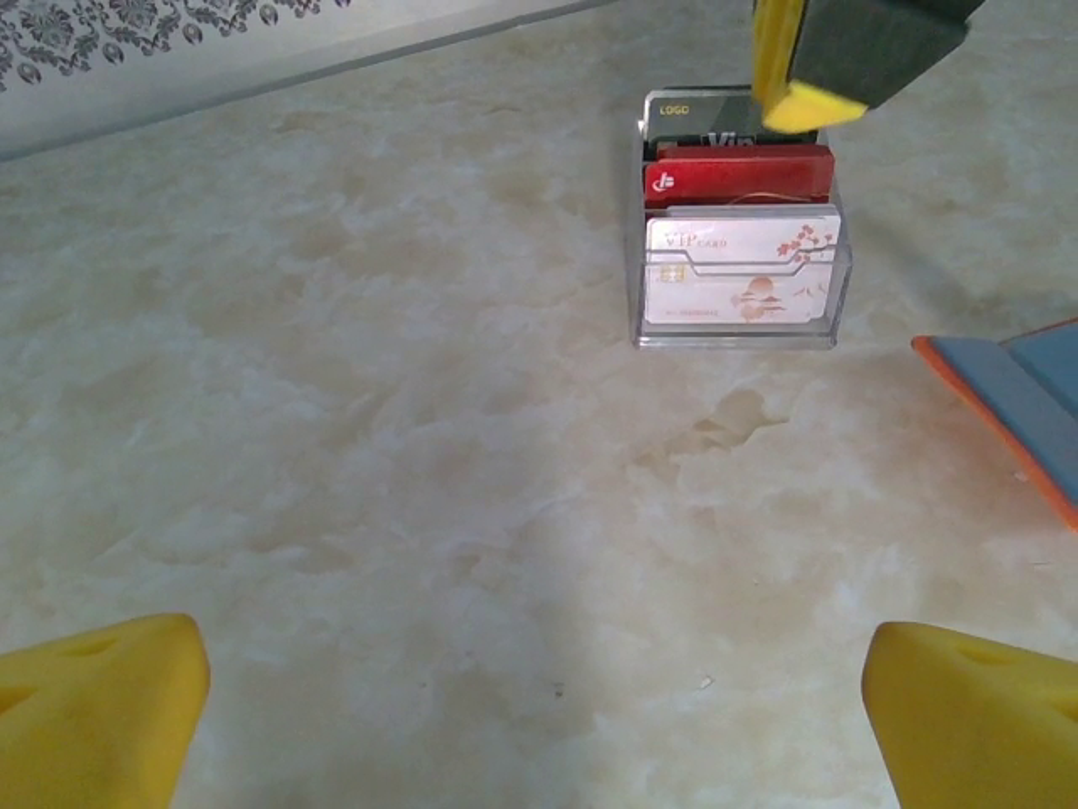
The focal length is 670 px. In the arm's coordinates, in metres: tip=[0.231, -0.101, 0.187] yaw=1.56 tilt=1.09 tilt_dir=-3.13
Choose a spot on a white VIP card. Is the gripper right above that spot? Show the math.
White VIP card: at (758, 265)
Going straight down, the gripper lands at: (548, 798)
Gap right in the picture: about 0.109 m
Gap up in the picture: about 0.229 m
Picture right, in the arm's axes = (cos(yaw), sin(yaw)) = (cos(1.56), sin(1.56)) = (0.011, 1.000)
Picture up, in the arm's axes = (-sin(yaw), cos(yaw)) = (-1.000, 0.011)
Move = gap right * picture right + gap up * picture up = 0.109 * (0.011, 1.000) + 0.229 * (-1.000, 0.011) = (-0.228, 0.112) m
Goal = tip + move = (0.231, -0.101) + (-0.228, 0.112) = (0.003, 0.011) m
Distance to move = sqrt((-0.228)^2 + 0.112^2) = 0.254 m
Lined up (within 0.02 m)? 0.254 >= 0.02, so no
